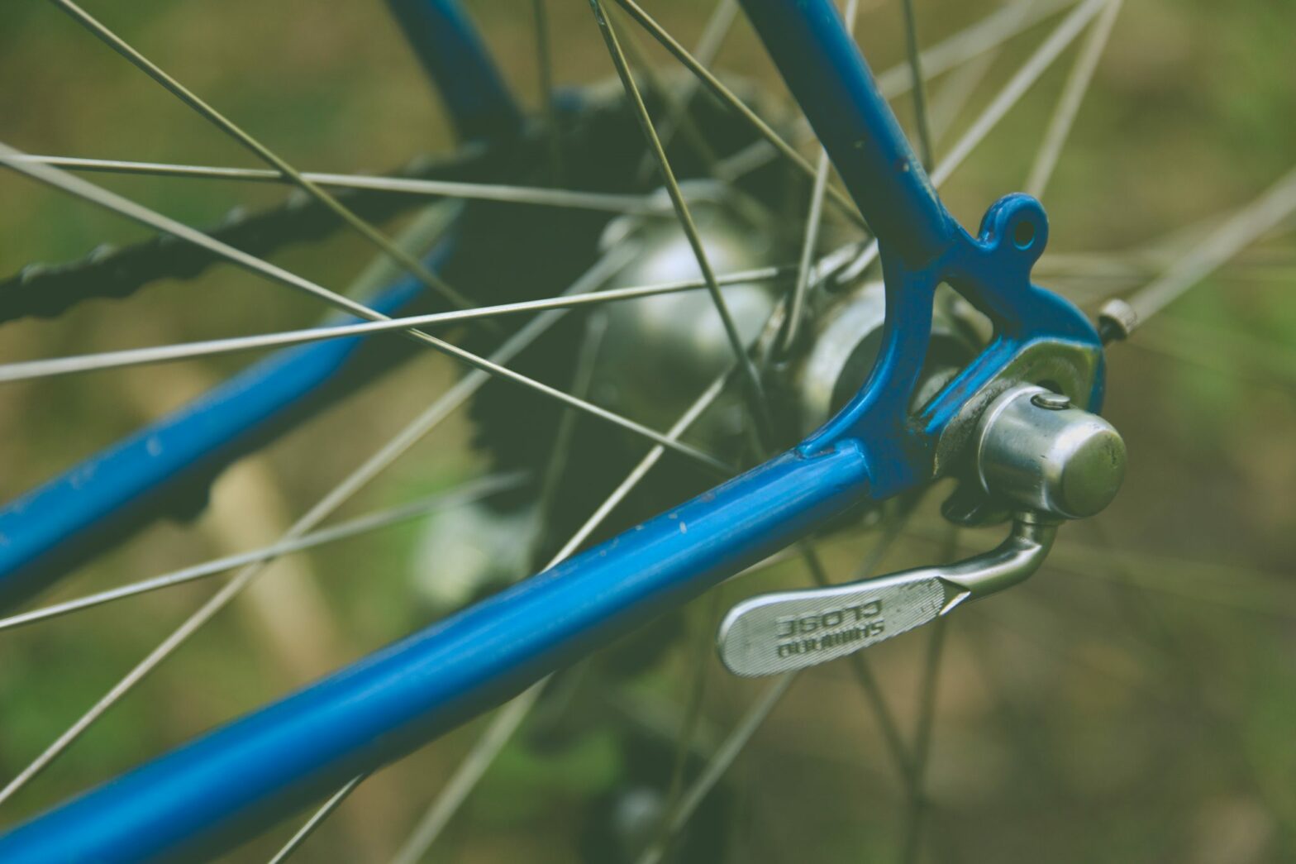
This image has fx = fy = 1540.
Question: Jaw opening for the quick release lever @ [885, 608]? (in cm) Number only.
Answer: 2.2

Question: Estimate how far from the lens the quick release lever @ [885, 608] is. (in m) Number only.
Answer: 0.218

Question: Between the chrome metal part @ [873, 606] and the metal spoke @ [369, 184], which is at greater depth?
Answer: metal spoke

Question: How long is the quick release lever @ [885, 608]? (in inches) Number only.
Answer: 2.5

